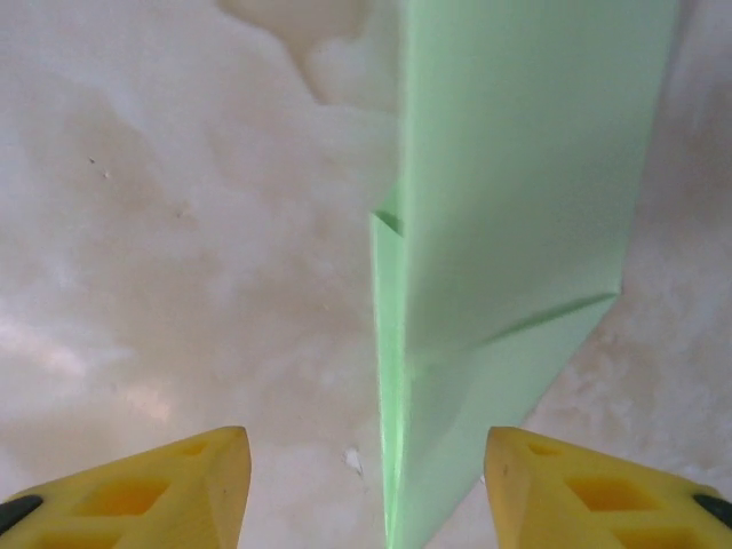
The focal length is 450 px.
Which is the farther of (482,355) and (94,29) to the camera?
(482,355)

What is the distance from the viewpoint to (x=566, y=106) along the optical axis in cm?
13.2

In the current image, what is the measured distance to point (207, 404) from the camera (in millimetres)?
117

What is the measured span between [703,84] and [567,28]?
0.065 meters

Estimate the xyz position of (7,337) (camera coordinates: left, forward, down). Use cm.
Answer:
(7.6, 9.5, 1.2)

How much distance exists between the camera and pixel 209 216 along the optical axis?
0.338 feet

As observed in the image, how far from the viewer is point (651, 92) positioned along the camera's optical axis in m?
0.143

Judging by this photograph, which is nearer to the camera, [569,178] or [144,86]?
[144,86]

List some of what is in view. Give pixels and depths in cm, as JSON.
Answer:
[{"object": "tabletop", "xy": [173, 229], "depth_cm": 10.1}]

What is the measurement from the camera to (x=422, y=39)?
10.9 centimetres

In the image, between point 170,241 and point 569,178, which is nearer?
point 170,241

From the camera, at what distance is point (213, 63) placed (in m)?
0.094

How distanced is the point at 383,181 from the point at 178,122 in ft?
0.165

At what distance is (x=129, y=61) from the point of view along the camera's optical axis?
0.088 m

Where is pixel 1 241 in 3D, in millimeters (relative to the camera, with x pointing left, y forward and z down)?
(73, 89, -8)

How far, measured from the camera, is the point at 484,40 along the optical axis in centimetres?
11.5

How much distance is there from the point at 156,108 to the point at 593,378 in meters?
0.176

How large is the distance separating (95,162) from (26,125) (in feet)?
0.041
